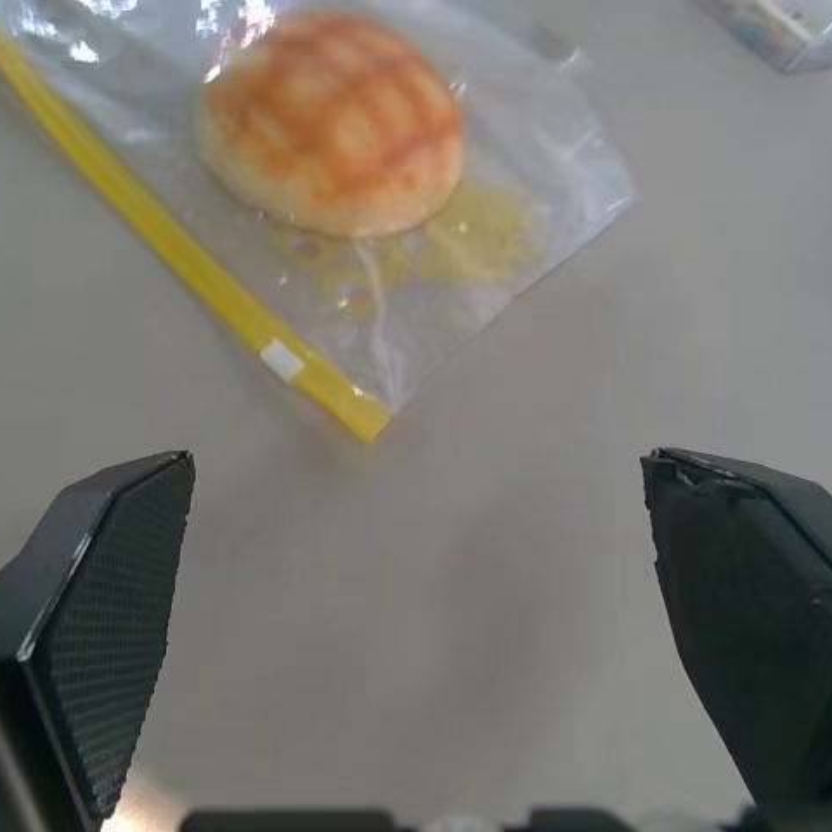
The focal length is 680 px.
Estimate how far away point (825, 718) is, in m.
0.061
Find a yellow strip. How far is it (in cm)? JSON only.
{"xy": [363, 415], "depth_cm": 18.5}
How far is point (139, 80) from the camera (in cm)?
22.5
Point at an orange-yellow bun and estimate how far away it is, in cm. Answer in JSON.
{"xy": [328, 125], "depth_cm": 20.1}
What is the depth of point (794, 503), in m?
0.071
